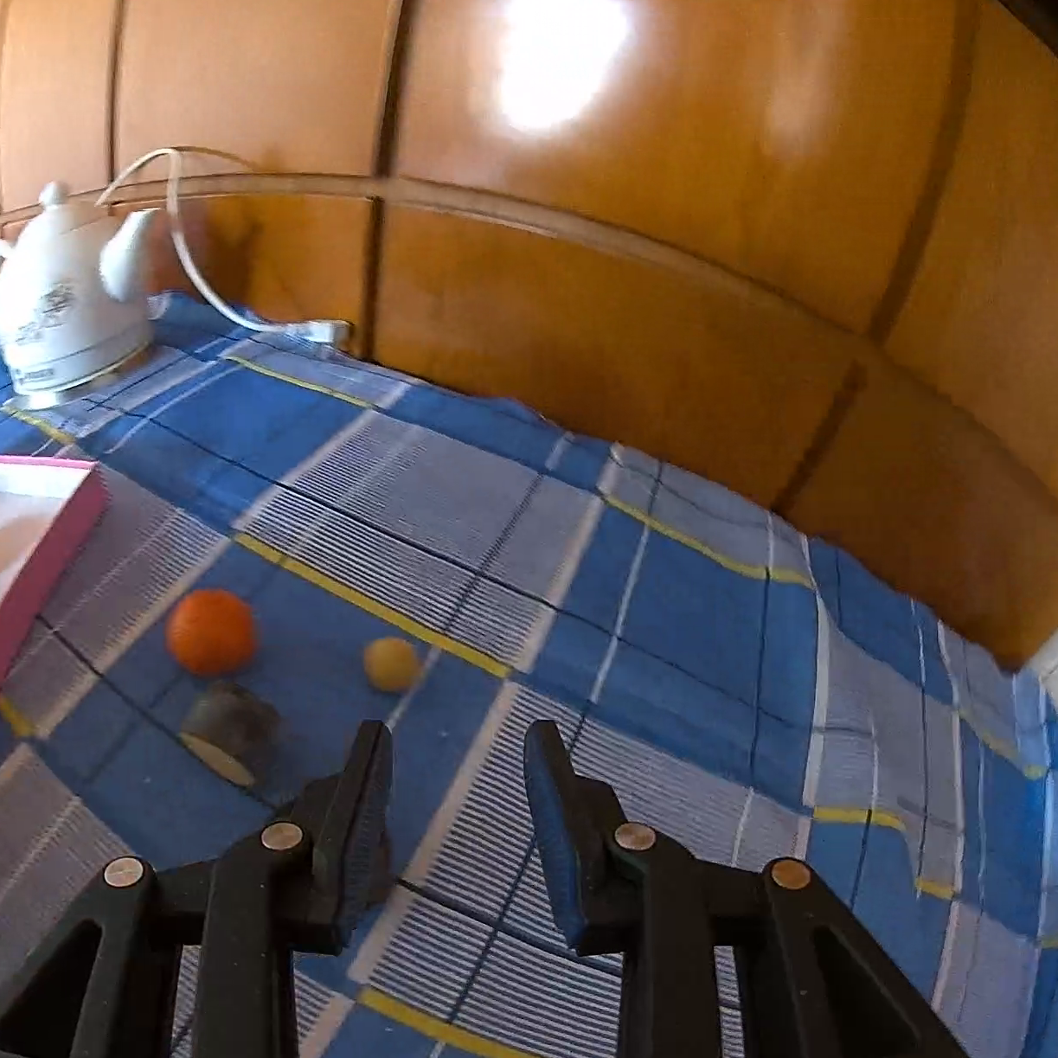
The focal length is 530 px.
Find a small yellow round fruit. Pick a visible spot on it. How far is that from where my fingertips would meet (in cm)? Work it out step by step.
Where the fingertips would meet: at (461, 739), depth ≈ 12.9 cm
Small yellow round fruit: at (391, 662), depth ≈ 22.9 cm
Forward = object depth − fingertip depth = 22.9 − 12.9 = 10.0 cm
Right of the fingertips ≈ -3.0 cm
Down from the fingertips ≈ -0.6 cm
Straight-line distance = √(forward² + right² + down²) = √(10.0² + (-3.0)² + (-0.6)²) = 10.5 cm
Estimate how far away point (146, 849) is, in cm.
16.8
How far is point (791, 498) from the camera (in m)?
0.373
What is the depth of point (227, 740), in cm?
17.7
